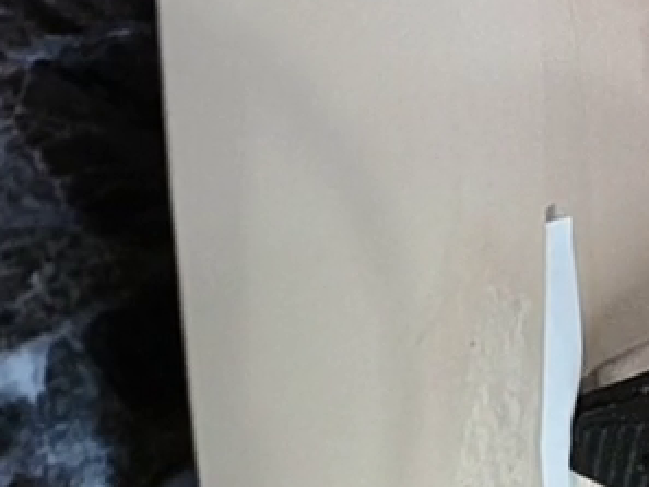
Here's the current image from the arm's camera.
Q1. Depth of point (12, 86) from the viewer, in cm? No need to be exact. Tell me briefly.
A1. Point (12, 86) appears at a camera distance of 7 cm.

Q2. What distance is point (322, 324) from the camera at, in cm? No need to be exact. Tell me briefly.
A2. The z-distance from the camera to point (322, 324) is 10 cm.

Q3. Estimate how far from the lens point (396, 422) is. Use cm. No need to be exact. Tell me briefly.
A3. Point (396, 422) sits 11 cm from the camera.

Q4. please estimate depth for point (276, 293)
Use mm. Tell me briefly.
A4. The depth of point (276, 293) is 94 mm.

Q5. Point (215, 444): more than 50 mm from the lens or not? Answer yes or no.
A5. Yes.

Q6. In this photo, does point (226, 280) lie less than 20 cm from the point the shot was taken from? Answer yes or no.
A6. Yes.

